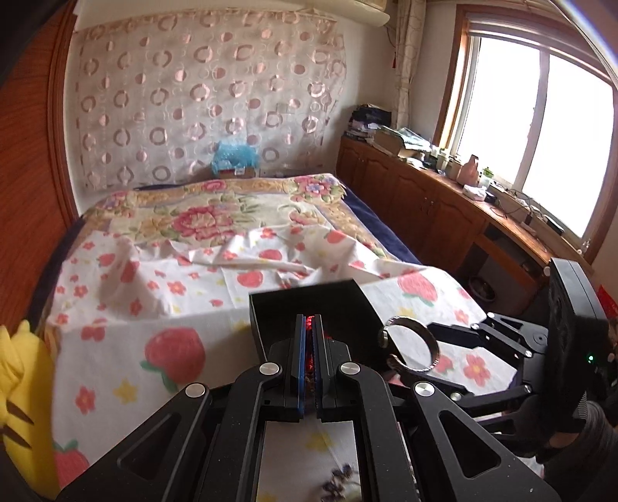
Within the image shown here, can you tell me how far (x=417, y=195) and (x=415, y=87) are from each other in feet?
3.682

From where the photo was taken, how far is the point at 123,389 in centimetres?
17.2

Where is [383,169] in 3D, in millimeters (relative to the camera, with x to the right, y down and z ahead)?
(565, -706, 1639)

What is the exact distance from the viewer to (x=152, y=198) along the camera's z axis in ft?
3.249

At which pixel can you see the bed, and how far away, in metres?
(162,348), 0.226 metres

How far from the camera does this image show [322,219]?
108.4 centimetres

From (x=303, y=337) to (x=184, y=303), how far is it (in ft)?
1.736

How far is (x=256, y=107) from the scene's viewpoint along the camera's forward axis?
5.133 ft

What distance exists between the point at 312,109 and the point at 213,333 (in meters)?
1.989

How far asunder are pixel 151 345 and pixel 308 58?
6.872ft

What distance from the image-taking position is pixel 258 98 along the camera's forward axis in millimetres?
1513

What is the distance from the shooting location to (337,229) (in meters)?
1.033

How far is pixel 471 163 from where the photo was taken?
1.175 meters

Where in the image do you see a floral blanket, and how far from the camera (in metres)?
(216, 216), 0.971 metres

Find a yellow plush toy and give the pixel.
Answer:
(19,406)

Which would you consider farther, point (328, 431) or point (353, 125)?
point (353, 125)

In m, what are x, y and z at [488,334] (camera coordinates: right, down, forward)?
(0.161, 0.064, 0.160)

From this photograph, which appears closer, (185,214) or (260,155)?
(185,214)

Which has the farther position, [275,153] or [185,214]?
[275,153]

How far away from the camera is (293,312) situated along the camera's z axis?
0.274 metres
